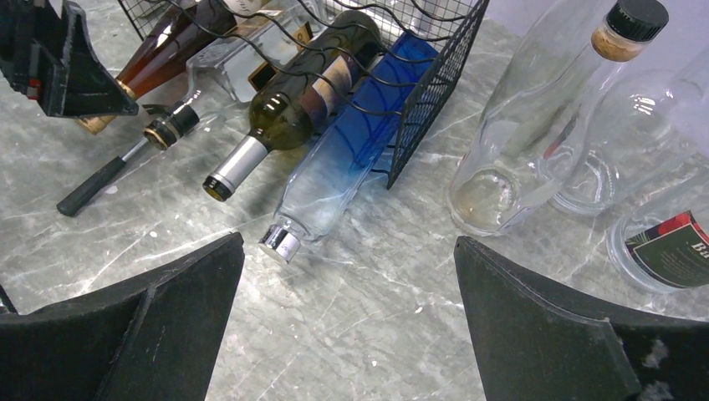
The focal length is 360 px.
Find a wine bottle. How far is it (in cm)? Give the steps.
Location: (293, 104)
Endpoints: (267, 85), (314, 129)
Apparent span = sqrt((314 - 267)^2 + (129 - 85)^2) = 64 px
True span: about 6.9 cm
Distance from the camera = focal length * true span / apparent span = 360 * 6.9 / 64 = 38.8 cm
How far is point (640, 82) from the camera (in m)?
0.318
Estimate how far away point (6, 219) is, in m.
0.384
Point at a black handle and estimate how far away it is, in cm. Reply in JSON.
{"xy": [79, 196], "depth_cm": 39.0}
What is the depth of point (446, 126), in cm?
47.4
